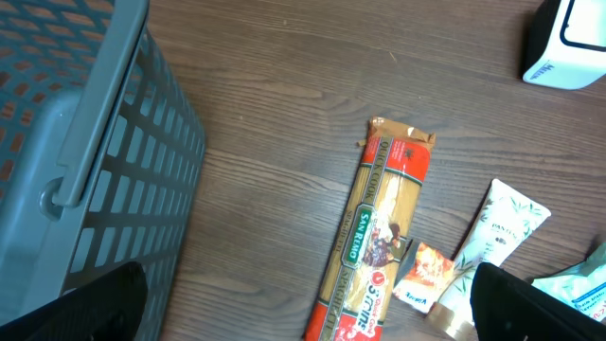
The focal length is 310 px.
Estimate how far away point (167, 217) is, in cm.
31.9
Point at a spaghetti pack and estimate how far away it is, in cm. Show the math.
Position in the image: (369, 249)
Edges: (339, 227), (405, 247)
Apparent span = sqrt((405 - 339)^2 + (247 - 227)^2) = 69 px
Actual span ≈ 8.5 cm
Distance from the camera = focal length * actual span / apparent span = 310 * 8.5 / 69 = 38.2 cm
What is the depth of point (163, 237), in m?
0.317
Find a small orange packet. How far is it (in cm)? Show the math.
Position in the image: (423, 278)
Edges: (408, 303), (437, 251)
Apparent span = sqrt((437 - 408)^2 + (303 - 251)^2) = 60 px
Actual span ≈ 7.3 cm
Distance from the camera = focal length * actual span / apparent span = 310 * 7.3 / 60 = 37.7 cm
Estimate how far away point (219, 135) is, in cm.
43.4
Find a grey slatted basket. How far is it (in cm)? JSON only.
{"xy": [101, 132], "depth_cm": 15.9}
